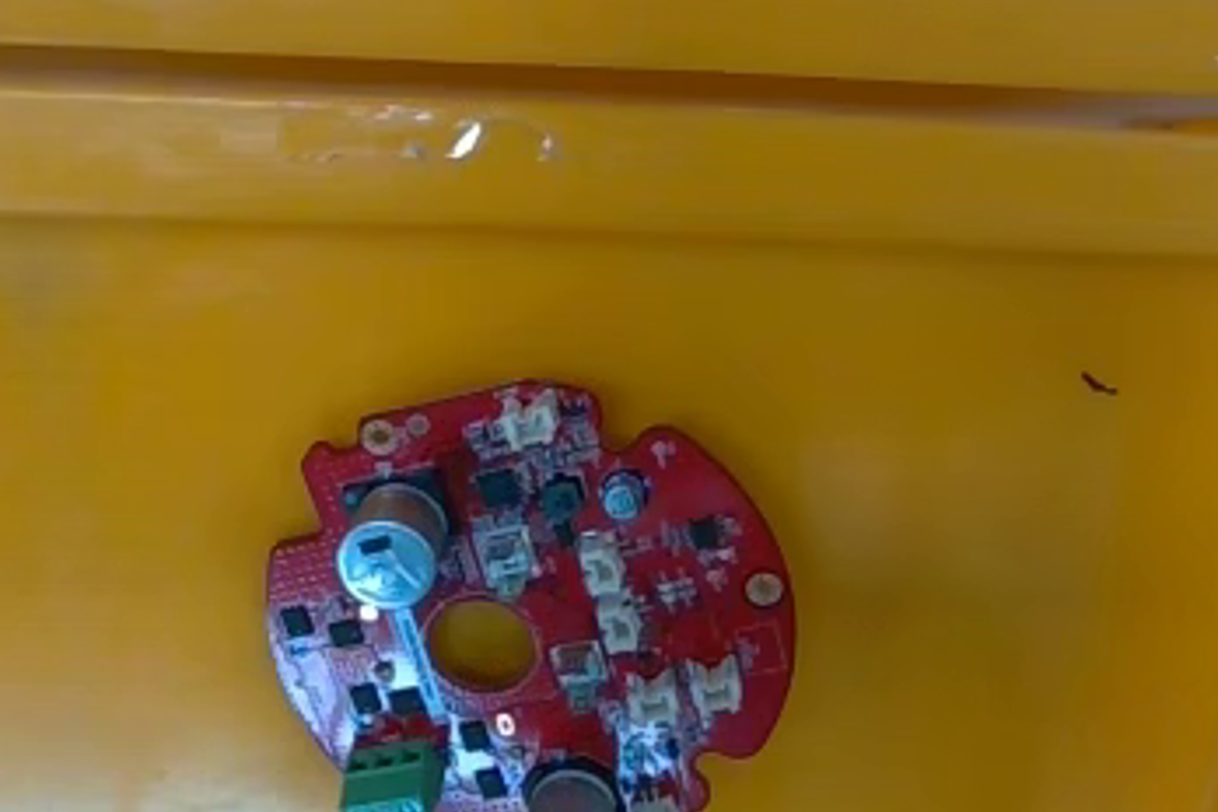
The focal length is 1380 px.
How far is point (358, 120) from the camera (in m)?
0.155
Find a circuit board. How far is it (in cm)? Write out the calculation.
Location: (652, 610)
Opposite edges: (267, 617), (792, 617)
Size in the image = 792 - 267 = 525 px
Actual size: about 9.1 cm
Depth = focal length * actual size / size in the image = 1380 * 9.1 / 525 = 23.9 cm
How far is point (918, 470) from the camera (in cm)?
24.4
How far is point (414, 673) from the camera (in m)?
0.244
